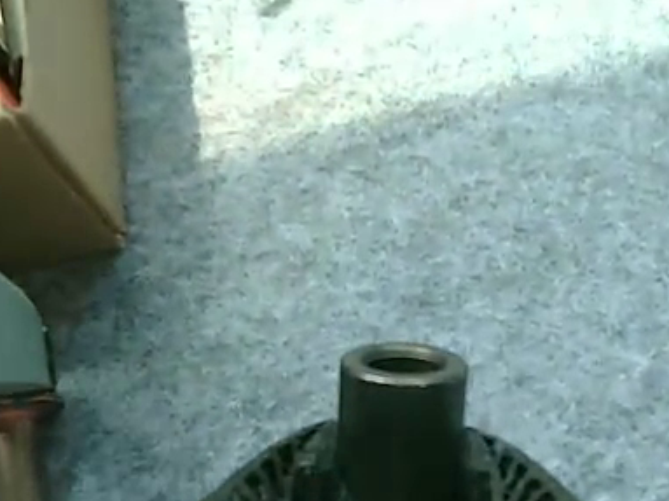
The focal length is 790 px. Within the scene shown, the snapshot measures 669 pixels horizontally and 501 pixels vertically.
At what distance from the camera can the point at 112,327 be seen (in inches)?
7.20

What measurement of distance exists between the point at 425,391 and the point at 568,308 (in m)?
0.074

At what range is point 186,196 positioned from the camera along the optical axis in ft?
0.640

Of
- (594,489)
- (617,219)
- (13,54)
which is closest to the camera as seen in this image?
(594,489)

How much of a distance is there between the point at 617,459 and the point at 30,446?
0.120m

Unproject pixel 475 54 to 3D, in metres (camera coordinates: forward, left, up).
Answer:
(0.202, -0.036, 0.050)

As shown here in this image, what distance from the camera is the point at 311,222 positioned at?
18.8 centimetres

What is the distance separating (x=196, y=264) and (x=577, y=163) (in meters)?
0.093

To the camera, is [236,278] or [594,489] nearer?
[594,489]

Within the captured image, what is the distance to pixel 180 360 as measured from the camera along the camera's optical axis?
0.177 meters

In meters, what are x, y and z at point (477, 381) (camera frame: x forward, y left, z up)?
(0.166, -0.031, -0.028)

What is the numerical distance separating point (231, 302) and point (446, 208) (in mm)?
54

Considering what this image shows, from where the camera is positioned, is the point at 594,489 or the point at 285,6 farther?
the point at 285,6

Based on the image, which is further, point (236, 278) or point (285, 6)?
point (285, 6)

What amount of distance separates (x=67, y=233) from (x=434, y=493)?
108 millimetres

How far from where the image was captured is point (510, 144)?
0.190 m

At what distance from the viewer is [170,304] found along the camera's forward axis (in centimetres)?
18.3

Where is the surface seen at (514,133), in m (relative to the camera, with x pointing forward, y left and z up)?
(0.191, -0.044, 0.029)

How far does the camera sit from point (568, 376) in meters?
0.163

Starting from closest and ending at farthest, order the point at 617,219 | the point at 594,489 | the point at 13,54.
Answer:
the point at 594,489, the point at 617,219, the point at 13,54

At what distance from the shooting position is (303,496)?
108 millimetres

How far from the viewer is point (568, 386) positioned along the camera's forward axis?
16.2 centimetres

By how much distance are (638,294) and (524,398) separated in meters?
0.036
